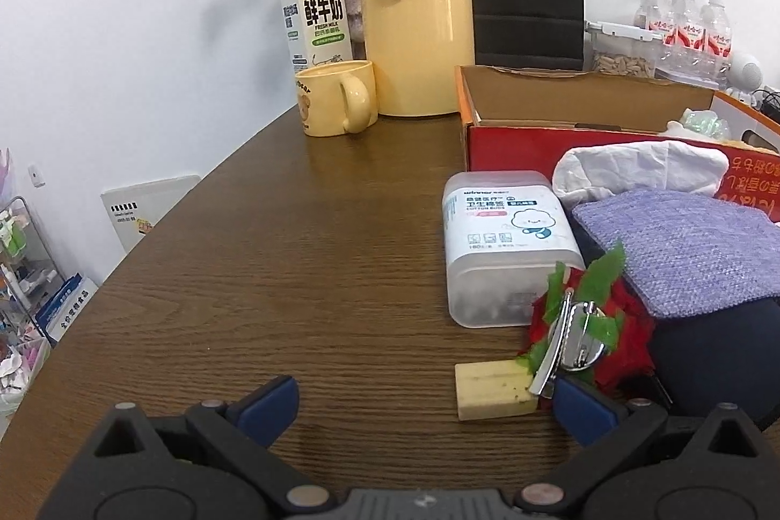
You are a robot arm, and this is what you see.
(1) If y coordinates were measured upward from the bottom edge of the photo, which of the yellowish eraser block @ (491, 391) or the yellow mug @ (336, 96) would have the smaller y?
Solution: The yellowish eraser block
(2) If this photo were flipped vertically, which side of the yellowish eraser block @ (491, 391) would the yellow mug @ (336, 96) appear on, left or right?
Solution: Left
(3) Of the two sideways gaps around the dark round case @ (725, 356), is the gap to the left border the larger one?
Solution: Yes
